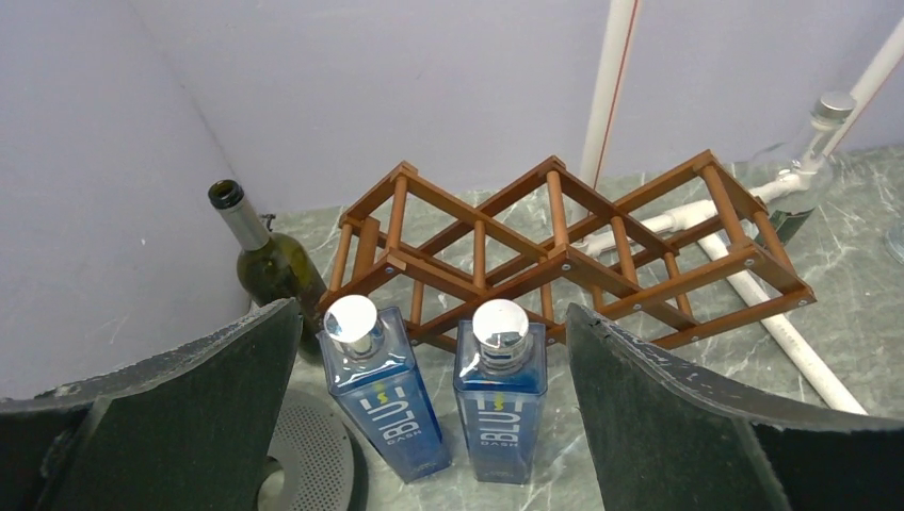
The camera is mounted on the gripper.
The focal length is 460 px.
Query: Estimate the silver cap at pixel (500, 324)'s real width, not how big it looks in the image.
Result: approx. 0.031 m
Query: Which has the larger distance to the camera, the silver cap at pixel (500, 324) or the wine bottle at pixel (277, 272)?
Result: the wine bottle
